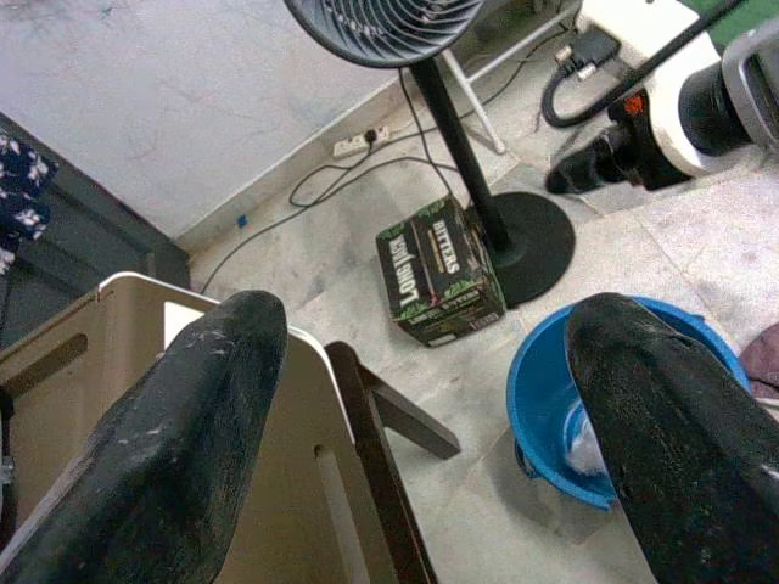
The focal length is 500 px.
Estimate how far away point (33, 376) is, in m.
0.344
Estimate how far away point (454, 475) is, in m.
0.875
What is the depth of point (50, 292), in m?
0.933
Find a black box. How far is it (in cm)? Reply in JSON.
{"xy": [444, 295], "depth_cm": 88.8}
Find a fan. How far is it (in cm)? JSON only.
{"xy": [371, 33], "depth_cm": 54.3}
